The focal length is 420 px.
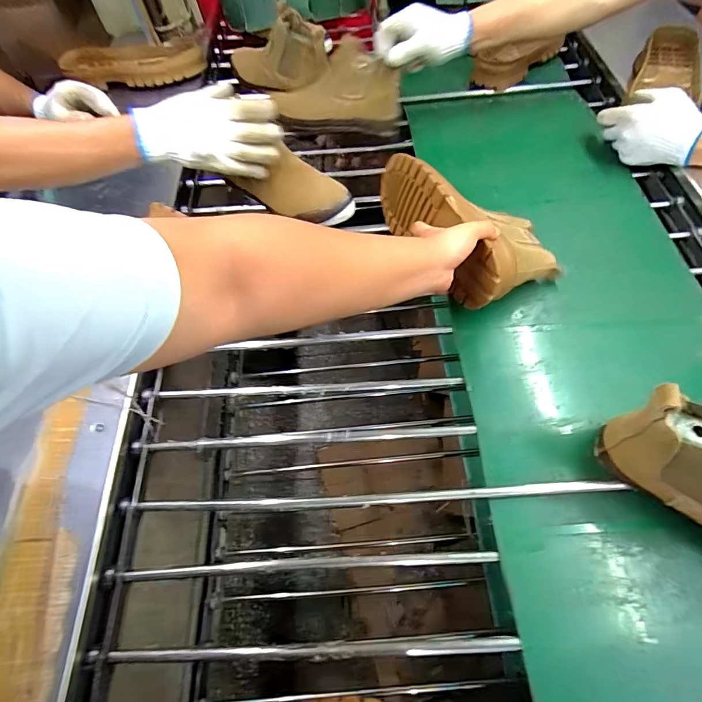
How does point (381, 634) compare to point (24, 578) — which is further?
point (381, 634)

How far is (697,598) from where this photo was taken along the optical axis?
1.322 ft

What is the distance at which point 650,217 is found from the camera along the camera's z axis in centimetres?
65.7

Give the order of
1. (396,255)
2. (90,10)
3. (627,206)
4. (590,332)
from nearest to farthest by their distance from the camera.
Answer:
1. (396,255)
2. (590,332)
3. (627,206)
4. (90,10)

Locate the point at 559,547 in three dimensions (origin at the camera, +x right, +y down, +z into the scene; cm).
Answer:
(21.8, 20.6, 43.4)

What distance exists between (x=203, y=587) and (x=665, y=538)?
673 mm

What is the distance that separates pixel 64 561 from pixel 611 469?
58.7 cm

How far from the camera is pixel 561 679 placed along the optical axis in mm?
375

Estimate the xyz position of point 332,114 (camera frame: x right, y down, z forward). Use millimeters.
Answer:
(-34, -426, 749)

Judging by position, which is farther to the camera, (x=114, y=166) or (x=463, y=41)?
(x=463, y=41)

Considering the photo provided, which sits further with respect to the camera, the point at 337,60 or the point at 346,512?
the point at 346,512

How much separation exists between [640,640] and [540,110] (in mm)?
866

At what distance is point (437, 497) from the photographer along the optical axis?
1.500 feet

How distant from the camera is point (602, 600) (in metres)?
0.41

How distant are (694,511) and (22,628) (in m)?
0.65

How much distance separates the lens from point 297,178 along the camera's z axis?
66.0 centimetres

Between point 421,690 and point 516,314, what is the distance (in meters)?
0.58

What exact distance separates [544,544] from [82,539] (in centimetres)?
48.6

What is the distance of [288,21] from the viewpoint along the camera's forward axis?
756mm

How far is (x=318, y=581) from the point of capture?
2.350ft

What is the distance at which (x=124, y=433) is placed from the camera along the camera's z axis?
1.648ft

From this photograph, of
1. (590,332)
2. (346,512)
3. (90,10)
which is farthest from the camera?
(90,10)

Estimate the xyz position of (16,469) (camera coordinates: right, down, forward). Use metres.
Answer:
(-0.381, 0.135, 0.472)
